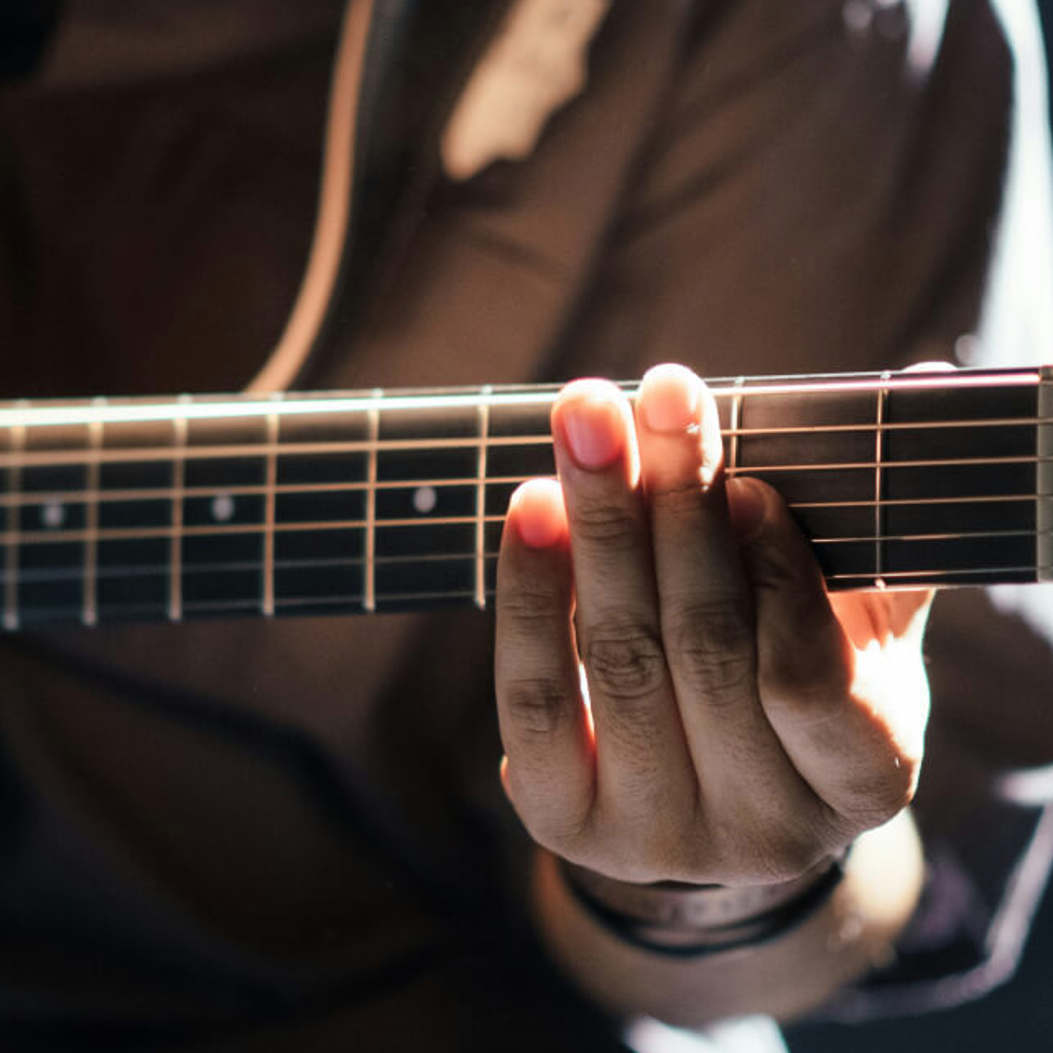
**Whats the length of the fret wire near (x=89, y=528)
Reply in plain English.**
Taking its longest dimension, the fret wire near (x=89, y=528) measures about 1.9 inches.

